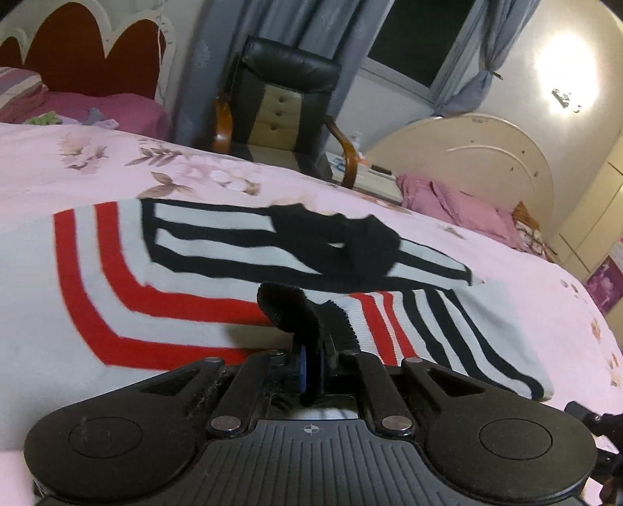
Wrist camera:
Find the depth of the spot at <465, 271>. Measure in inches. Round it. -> Around 14 in.
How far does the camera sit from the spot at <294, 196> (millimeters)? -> Looks like 332 mm.
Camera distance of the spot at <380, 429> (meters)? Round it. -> Roughly 0.06 m from the viewpoint.
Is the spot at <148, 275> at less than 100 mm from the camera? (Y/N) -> N
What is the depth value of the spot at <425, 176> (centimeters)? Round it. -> The camera is 163 cm from the spot at <425, 176>.
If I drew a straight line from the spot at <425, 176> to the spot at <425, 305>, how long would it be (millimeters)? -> approx 1596 mm
